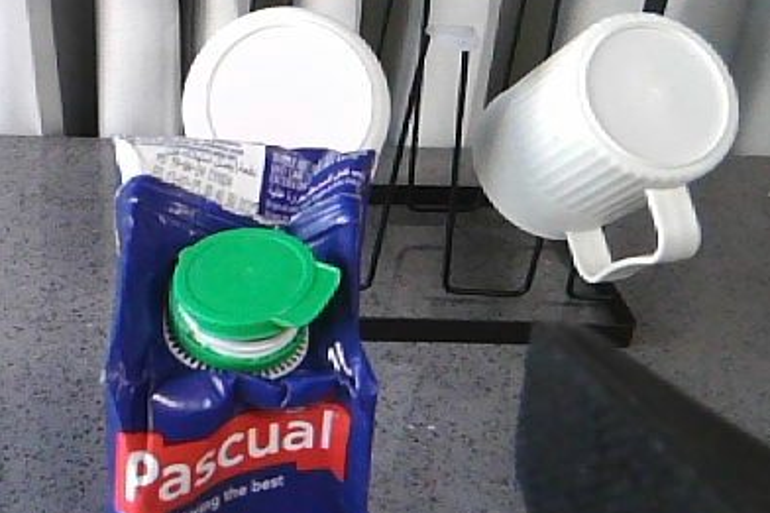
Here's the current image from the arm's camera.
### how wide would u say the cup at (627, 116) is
11.1 centimeters

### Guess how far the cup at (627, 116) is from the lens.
39.2 centimeters

